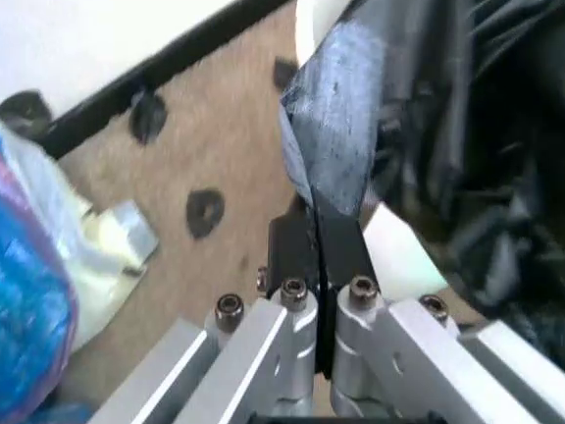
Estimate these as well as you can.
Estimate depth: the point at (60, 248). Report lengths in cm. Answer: 37.9 centimetres
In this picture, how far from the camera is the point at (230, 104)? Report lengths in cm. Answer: 54.6 centimetres
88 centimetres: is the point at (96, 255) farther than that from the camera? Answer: no
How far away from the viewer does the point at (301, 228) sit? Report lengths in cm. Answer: 12.1 centimetres
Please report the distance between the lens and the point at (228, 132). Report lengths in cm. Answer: 52.9 centimetres
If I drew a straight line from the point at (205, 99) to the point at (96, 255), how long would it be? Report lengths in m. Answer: 0.261 metres
